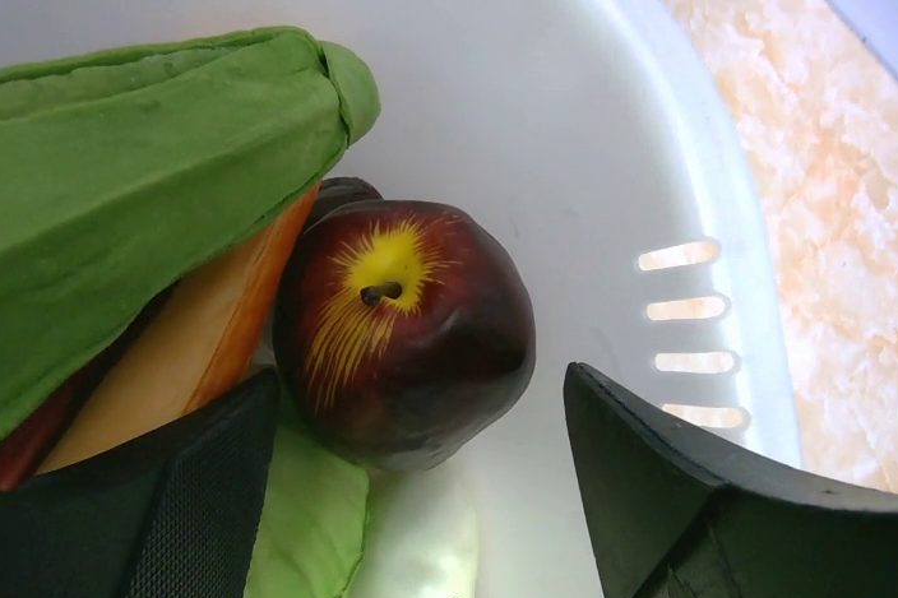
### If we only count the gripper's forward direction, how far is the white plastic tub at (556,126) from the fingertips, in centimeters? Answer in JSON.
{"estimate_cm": 17.0}

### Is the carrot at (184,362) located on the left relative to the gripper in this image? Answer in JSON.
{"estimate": true}

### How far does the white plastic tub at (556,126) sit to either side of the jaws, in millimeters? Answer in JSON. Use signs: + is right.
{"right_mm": 67}

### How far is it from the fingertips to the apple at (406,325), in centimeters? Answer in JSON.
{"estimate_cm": 2.7}

